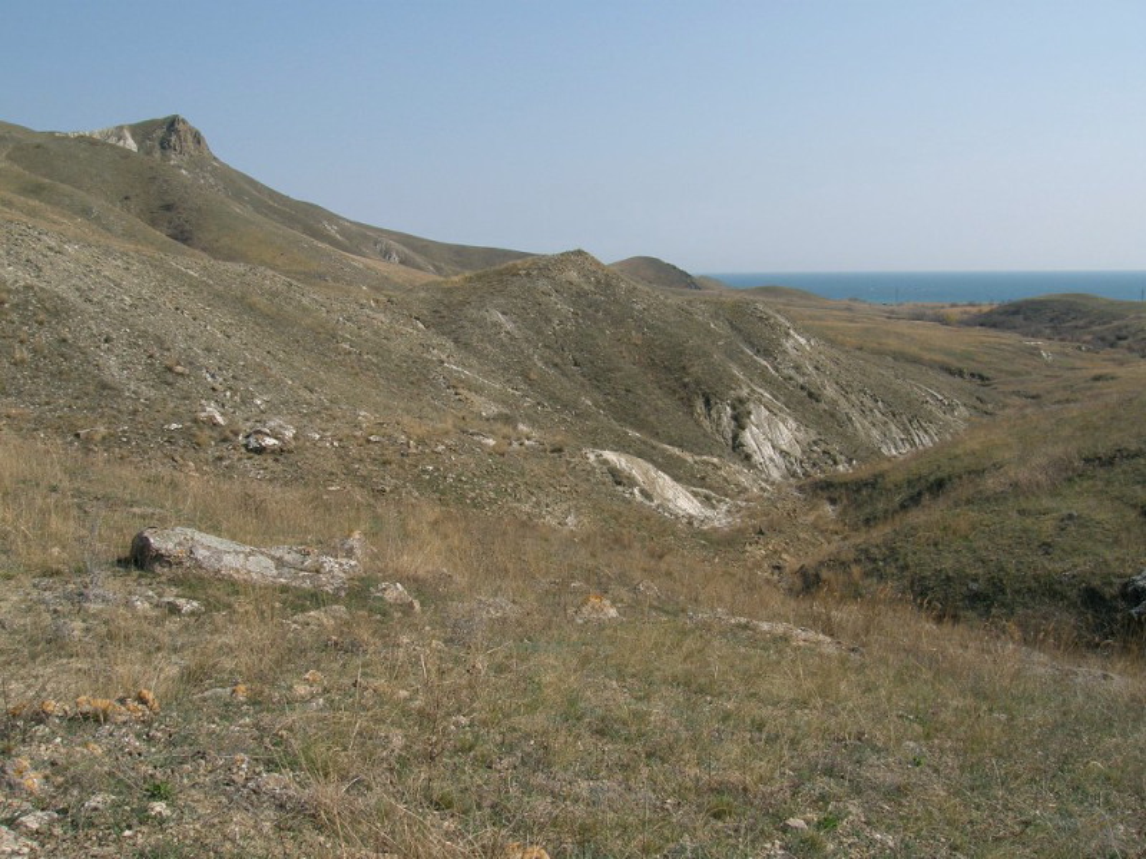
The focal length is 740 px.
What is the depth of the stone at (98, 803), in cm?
375.2
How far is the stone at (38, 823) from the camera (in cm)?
352.7
